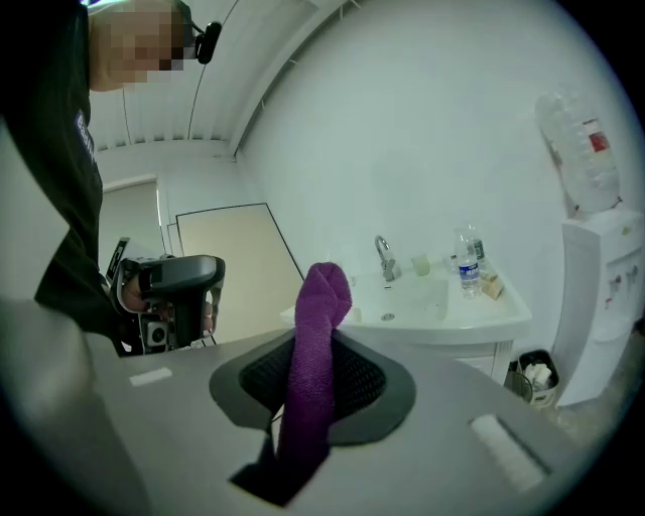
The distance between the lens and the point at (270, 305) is 1.2 m.
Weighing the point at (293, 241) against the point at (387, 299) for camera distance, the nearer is the point at (387, 299).
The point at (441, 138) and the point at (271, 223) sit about 1.5 m from each other.
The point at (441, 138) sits 0.5 m from the camera.
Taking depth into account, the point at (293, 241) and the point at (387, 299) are 1.0 m apart.
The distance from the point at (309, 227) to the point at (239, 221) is 0.7 m.
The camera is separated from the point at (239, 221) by 1.3 m.
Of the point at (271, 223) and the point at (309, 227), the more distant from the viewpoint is the point at (271, 223).
